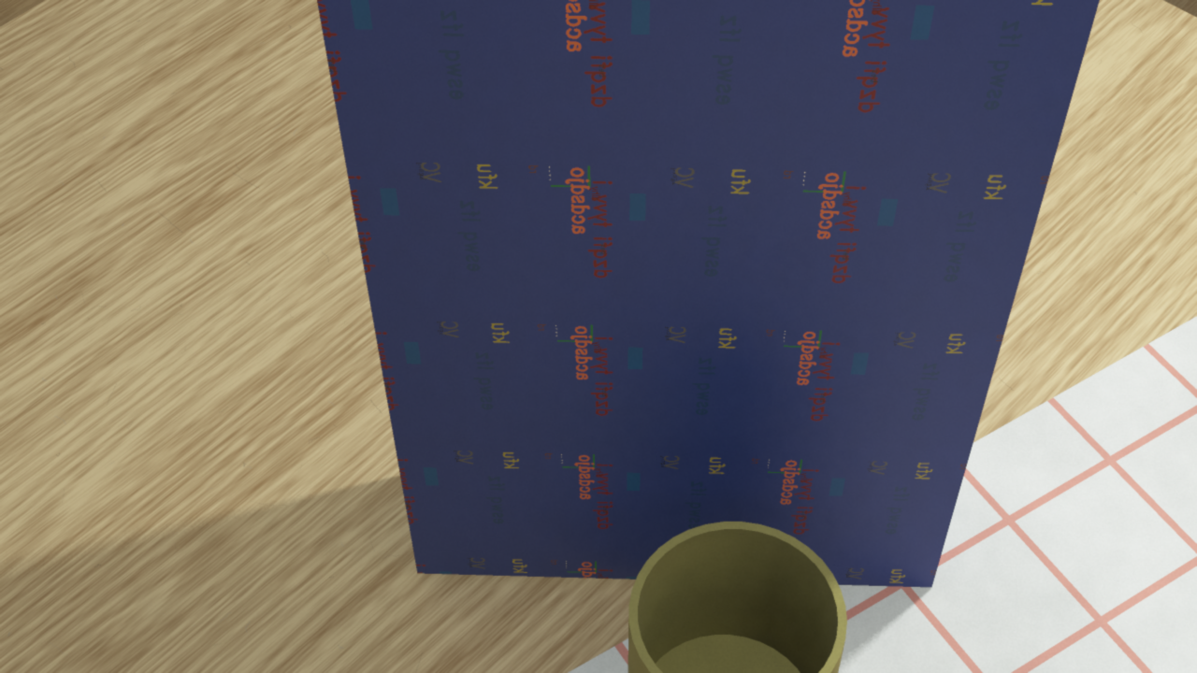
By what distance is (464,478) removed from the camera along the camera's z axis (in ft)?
2.043

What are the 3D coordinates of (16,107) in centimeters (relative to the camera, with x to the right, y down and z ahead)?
(-28.3, -11.1, 84.4)

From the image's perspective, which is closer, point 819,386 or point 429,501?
point 819,386

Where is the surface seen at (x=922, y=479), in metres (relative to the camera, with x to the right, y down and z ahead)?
(0.115, 0.051, 0.613)

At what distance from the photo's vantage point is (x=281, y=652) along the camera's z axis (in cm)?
66.0

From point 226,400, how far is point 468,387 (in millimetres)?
192

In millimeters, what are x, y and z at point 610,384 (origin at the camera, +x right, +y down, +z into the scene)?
(4, 16, 575)

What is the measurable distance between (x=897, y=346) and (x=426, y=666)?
0.226 m

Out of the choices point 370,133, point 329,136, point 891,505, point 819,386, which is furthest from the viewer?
point 329,136

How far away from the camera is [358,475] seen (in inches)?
27.94

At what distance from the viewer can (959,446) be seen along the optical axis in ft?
1.956

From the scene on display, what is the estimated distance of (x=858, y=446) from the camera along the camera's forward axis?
1.963ft

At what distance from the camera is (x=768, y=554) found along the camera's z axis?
605 millimetres

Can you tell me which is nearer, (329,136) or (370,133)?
(370,133)

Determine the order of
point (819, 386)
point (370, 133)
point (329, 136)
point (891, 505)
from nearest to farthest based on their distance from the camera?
point (370, 133), point (819, 386), point (891, 505), point (329, 136)

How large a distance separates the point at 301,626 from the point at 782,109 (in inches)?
12.10

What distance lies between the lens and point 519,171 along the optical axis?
1.628ft

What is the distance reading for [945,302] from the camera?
0.536 m

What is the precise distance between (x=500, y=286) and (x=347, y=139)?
75 mm

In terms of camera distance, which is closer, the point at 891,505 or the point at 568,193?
the point at 568,193

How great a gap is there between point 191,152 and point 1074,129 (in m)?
0.421

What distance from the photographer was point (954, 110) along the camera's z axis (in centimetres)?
47.1

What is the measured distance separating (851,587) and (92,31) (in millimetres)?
480
